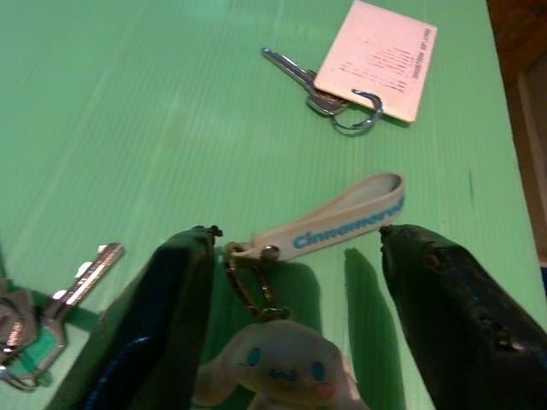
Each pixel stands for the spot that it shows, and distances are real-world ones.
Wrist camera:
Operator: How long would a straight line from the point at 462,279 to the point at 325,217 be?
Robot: 5.8 centimeters
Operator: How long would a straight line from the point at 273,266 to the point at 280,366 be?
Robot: 3.7 centimeters
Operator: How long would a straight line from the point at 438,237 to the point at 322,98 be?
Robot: 8.9 centimeters
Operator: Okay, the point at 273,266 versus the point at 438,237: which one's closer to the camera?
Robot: the point at 438,237
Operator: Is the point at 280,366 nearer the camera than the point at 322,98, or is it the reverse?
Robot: the point at 280,366
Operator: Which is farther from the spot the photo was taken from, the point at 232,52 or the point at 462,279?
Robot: the point at 232,52
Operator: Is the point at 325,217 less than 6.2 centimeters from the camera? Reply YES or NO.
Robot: NO
